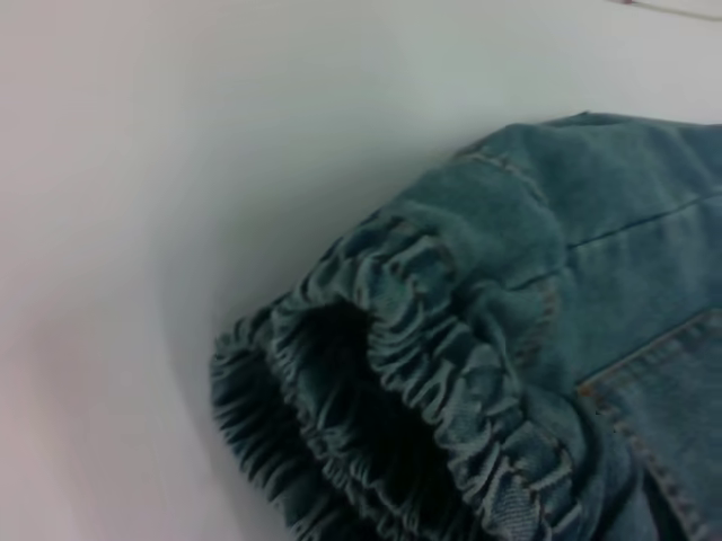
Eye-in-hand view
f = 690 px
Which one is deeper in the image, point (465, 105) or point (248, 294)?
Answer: point (465, 105)
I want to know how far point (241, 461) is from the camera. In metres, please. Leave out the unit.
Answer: 0.212
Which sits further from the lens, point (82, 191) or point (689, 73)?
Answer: point (689, 73)
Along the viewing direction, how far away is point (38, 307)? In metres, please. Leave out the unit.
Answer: 0.208
